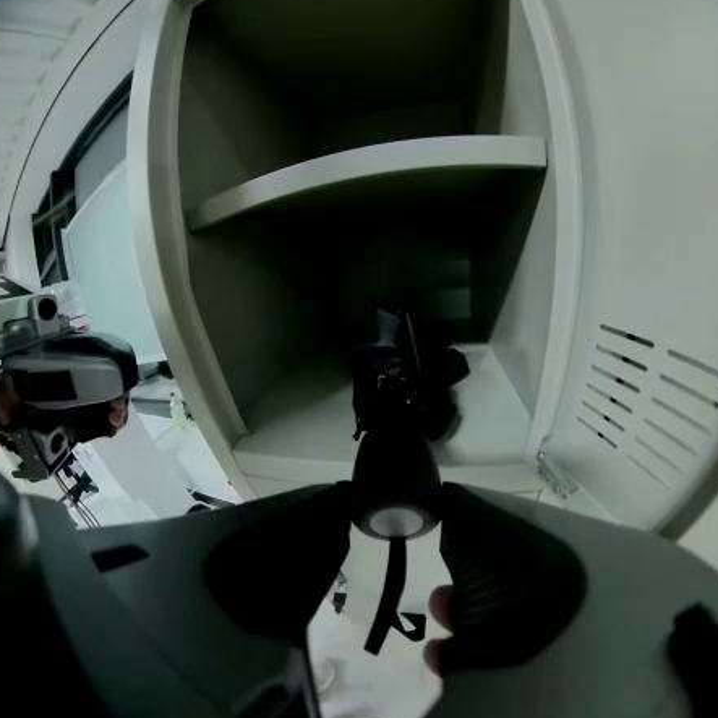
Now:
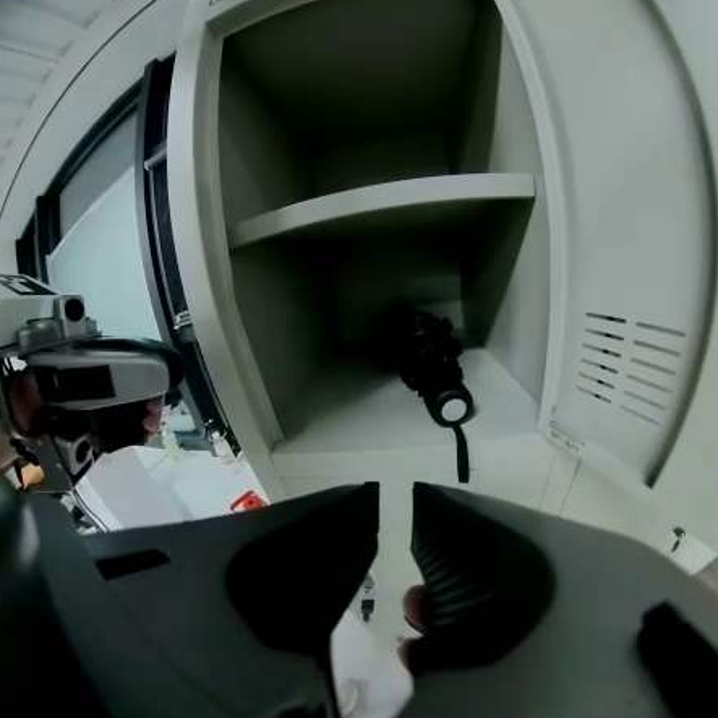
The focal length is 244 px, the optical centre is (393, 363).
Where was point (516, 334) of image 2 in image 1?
[518, 335]
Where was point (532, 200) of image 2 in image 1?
[543, 171]
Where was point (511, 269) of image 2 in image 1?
[518, 257]
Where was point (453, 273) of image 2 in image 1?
[461, 254]
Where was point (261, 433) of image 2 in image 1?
[221, 428]
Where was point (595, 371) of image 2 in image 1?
[602, 404]
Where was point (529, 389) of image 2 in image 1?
[527, 405]
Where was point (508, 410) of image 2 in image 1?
[497, 427]
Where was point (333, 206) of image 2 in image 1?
[295, 178]
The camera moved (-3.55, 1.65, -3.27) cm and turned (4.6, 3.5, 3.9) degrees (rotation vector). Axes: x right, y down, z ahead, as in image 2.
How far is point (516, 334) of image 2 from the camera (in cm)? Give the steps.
Match in image 1: (518, 335)
Lens distortion: too large to triangulate
Depth ≈ 26.8 cm
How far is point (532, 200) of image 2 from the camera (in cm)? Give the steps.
Match in image 1: (543, 171)
Lens distortion: too large to triangulate
Depth ≈ 17.4 cm
